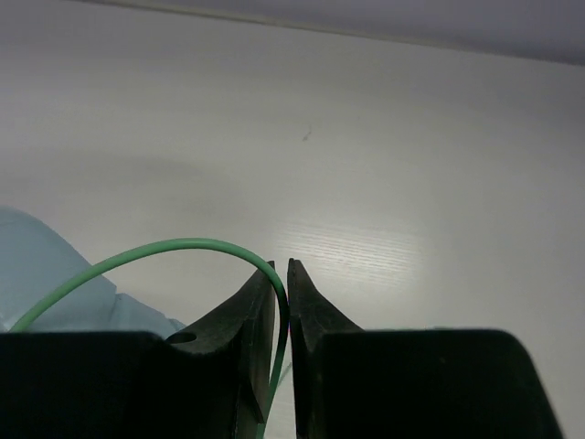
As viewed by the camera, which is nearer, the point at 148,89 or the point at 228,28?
the point at 148,89

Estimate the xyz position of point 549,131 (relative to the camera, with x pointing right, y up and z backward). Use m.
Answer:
(0.376, 0.134, -0.525)

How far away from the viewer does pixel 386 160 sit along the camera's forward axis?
500 mm

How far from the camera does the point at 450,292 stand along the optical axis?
44.8 centimetres

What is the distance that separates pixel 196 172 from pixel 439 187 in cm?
32.9

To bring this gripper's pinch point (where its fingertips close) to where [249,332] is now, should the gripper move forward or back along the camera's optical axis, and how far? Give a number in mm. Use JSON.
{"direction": "back", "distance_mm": 63}

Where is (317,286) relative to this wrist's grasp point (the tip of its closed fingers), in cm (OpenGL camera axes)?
(3.4, -6.0, -29.5)

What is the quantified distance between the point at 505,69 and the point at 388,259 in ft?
1.203

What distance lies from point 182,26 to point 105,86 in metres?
0.150

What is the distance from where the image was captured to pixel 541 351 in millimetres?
430

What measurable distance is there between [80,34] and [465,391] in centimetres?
68.2

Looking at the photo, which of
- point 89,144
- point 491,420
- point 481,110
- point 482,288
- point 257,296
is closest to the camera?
point 491,420

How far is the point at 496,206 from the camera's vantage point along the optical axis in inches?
19.13

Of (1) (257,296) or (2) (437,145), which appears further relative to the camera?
(2) (437,145)

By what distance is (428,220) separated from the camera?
476 mm

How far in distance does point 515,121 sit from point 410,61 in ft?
0.584

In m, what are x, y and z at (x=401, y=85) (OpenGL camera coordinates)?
(0.161, 0.205, -0.539)

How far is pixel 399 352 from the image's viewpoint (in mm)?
32

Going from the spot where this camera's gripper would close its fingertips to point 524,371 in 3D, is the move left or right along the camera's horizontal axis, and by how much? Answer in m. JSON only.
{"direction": "right", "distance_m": 0.025}

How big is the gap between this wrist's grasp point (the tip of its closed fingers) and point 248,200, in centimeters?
33.3

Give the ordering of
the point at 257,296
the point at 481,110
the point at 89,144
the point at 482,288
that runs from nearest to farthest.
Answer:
the point at 257,296 < the point at 482,288 < the point at 89,144 < the point at 481,110

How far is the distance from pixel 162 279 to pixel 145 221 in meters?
0.078

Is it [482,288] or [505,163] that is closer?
[482,288]

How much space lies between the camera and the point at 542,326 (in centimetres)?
44.0

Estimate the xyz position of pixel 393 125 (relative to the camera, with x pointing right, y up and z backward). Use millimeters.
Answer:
(142, 138, -517)

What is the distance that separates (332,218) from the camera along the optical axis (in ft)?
1.545

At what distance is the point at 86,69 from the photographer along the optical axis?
523 millimetres
